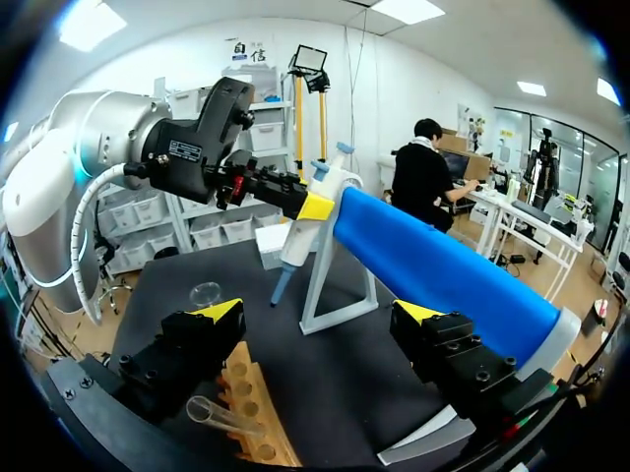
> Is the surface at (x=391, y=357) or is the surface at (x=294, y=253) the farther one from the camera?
The surface at (x=391, y=357)
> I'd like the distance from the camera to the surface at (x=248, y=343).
Around 333 mm
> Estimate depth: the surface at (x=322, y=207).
Around 197 mm
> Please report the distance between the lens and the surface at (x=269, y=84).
Around 1775 mm
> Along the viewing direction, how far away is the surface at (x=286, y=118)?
Around 1853 mm
